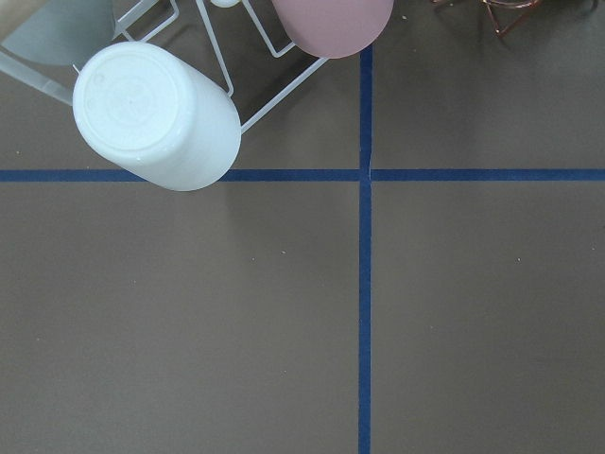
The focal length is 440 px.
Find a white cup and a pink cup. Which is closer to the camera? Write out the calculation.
White cup: pixel (147, 111), depth ≈ 20.2 cm
Pink cup: pixel (331, 28), depth ≈ 27.1 cm
Depths: 20.2 < 27.1
Closer: white cup
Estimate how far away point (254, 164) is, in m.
0.362
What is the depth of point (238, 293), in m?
0.367
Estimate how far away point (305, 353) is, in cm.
36.8
